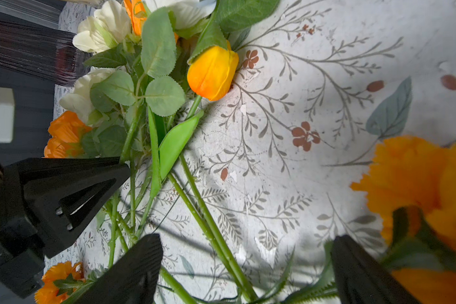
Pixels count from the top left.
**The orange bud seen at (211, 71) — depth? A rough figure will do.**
Roughly 17 centimeters from the viewpoint.

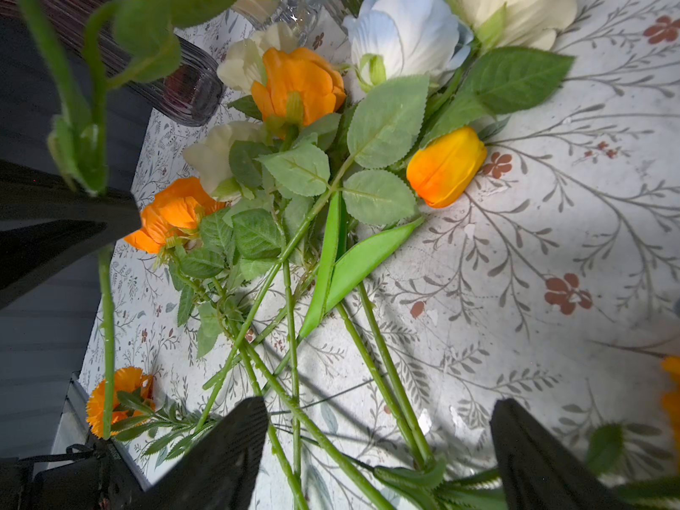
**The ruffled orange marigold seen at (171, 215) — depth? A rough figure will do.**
Roughly 31 centimeters from the viewpoint.

